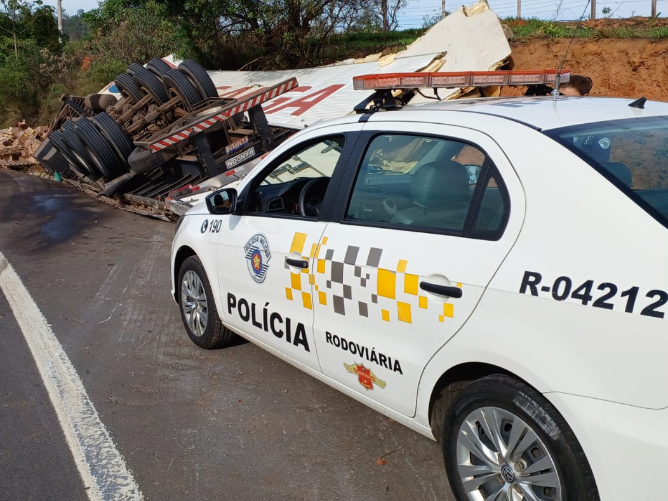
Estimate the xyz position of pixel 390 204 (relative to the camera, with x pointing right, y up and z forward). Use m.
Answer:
(0.27, 0.23, 3.43)

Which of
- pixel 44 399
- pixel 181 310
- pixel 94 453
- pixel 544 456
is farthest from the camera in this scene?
pixel 181 310

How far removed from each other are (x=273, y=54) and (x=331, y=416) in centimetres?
1645

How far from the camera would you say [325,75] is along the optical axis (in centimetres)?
1482

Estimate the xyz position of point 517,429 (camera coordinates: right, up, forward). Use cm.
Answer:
(69, -67, 267)

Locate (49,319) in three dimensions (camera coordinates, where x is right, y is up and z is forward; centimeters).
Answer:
(-252, -61, 593)

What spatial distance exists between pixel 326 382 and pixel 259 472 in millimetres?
591

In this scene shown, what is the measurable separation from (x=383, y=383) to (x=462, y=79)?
72.2 inches

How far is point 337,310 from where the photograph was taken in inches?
136

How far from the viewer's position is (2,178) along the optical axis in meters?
17.0

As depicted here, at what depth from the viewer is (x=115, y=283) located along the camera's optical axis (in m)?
7.03

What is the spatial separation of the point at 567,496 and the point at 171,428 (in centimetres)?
229

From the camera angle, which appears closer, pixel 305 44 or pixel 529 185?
pixel 529 185

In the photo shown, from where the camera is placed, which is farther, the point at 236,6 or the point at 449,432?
the point at 236,6

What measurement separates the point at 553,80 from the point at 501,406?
6.77 ft

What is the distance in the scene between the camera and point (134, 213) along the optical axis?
1121cm

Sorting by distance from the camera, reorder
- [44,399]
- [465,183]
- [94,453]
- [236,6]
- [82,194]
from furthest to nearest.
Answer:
[236,6] → [82,194] → [44,399] → [94,453] → [465,183]

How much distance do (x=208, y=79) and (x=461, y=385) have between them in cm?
1086

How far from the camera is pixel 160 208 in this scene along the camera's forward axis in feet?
34.0

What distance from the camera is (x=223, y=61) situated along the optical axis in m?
20.6

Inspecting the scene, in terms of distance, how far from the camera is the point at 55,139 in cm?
1270

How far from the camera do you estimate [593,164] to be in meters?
2.68
